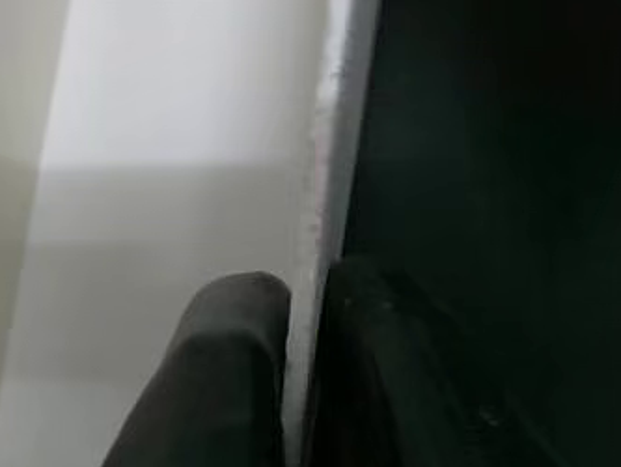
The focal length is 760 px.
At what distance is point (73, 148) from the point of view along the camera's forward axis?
0.490 ft

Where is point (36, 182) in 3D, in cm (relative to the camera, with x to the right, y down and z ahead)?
(-5.5, -1.0, 14.8)

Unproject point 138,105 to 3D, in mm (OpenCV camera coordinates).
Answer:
(-35, -26, 150)

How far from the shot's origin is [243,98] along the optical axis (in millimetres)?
147

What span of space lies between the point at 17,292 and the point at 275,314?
0.270 feet

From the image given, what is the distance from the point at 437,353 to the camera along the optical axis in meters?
0.071

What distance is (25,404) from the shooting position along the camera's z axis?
0.137 meters

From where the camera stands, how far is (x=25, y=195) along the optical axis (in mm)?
145

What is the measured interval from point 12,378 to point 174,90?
6.4 centimetres

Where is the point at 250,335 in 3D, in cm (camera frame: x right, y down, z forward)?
(-0.6, 1.0, 7.4)

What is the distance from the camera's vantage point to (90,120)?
150 mm

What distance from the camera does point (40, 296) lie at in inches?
5.61

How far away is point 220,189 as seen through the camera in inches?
5.63

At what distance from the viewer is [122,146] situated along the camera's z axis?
149 mm

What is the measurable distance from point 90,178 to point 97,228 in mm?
11

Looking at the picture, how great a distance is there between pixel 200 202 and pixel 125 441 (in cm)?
8.1
